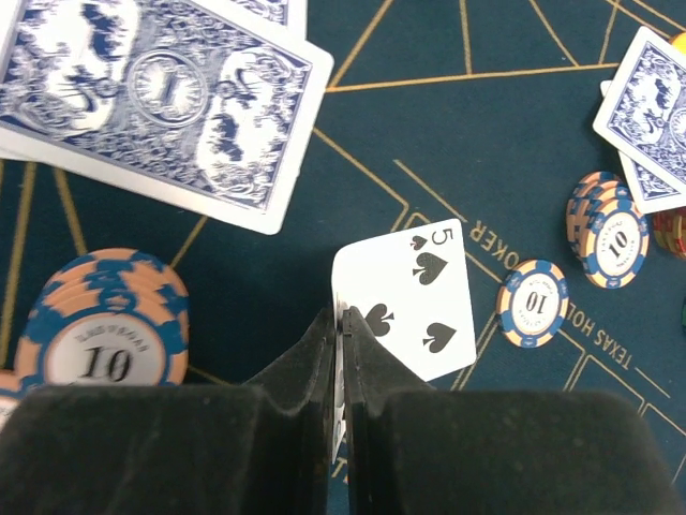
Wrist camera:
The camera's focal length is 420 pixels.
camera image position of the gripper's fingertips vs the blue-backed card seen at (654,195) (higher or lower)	lower
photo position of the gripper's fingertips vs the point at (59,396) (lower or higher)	higher
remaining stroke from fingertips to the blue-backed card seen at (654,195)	6.3cm
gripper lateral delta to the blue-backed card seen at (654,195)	14.1cm right
